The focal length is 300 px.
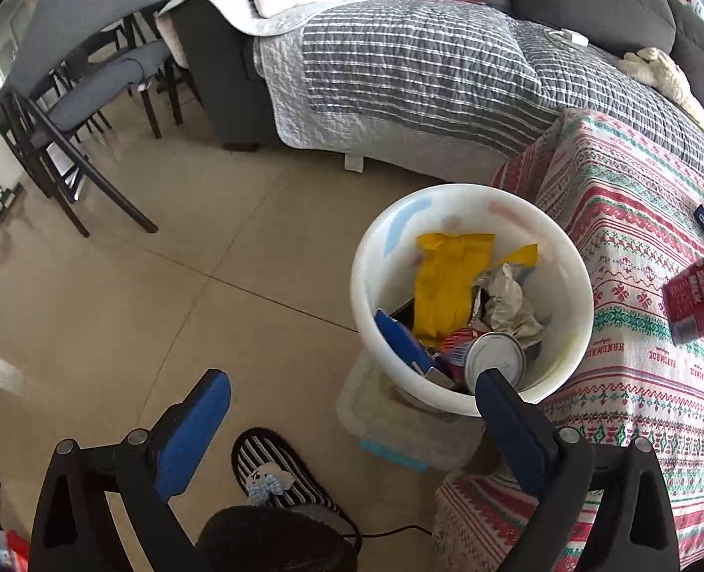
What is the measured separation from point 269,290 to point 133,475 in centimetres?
52.3

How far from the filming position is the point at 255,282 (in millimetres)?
568

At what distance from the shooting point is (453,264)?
0.910 feet

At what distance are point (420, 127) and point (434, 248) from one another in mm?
336

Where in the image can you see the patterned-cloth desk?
[658,398]

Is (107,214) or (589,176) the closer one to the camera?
(589,176)

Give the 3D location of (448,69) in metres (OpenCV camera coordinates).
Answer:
(0.155, -0.352, 0.379)

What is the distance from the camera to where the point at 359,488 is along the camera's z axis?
383 millimetres

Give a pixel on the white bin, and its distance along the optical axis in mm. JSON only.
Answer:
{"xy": [364, 309], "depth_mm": 195}

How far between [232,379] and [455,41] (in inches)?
26.88

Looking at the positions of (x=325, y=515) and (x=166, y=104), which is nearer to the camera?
(x=325, y=515)

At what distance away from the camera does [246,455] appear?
1.264 feet

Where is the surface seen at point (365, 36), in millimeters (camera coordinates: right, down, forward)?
(21, -428, 386)

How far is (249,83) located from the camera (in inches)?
21.26

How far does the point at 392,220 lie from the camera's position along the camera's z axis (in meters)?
0.23

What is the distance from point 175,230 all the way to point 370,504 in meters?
0.72

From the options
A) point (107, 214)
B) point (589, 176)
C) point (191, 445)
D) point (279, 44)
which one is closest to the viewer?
point (191, 445)

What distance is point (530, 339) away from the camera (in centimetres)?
23.3

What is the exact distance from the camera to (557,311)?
0.21 meters
